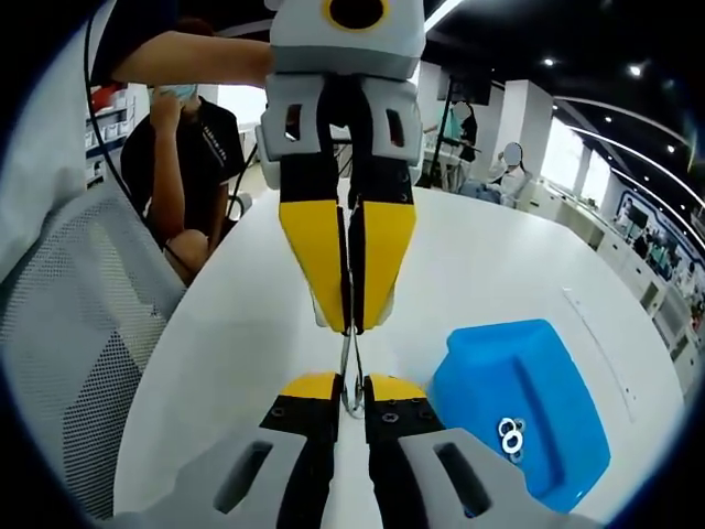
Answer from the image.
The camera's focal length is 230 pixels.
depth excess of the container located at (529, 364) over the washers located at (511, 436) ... 5.2 cm
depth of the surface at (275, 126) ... 8.4 cm
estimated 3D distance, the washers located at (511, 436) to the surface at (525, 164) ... 451.7 cm
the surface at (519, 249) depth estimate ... 40.5 cm
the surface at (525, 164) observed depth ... 296.8 cm
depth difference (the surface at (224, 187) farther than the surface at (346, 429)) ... 58.4 cm
